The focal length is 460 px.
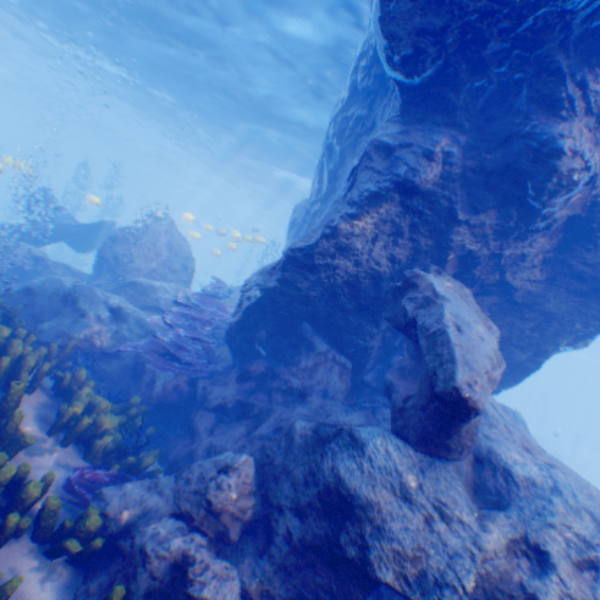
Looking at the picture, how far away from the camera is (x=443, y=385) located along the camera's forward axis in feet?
15.8

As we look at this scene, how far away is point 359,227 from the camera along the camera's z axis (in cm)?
738

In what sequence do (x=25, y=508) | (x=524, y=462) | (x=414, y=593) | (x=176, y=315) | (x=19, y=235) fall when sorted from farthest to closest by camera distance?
1. (x=19, y=235)
2. (x=176, y=315)
3. (x=524, y=462)
4. (x=25, y=508)
5. (x=414, y=593)

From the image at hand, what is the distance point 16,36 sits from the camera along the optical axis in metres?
31.5

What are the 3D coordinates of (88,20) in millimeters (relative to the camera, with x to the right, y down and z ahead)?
(-9929, -13450, 23533)

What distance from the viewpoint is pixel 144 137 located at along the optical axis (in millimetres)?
44836

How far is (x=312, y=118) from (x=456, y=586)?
2171 centimetres

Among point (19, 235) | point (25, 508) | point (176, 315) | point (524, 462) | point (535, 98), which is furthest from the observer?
point (19, 235)

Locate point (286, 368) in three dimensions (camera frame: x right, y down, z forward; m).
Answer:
(-0.18, 1.19, 8.16)

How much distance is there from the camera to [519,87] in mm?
6814

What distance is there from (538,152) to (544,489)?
473cm

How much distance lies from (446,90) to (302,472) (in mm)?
6122

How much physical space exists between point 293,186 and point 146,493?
34.4 meters

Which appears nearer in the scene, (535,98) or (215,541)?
(215,541)

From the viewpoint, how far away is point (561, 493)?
543 cm

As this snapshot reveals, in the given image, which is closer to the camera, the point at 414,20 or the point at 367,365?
the point at 414,20

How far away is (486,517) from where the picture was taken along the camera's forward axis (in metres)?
5.09

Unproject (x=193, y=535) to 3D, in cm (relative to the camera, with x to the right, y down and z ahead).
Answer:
(-106, 245, 503)

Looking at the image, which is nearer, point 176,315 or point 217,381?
point 217,381

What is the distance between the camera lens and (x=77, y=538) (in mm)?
5175

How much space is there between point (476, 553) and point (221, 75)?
75.7ft

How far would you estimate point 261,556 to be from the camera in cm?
539

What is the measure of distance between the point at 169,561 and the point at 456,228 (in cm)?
593
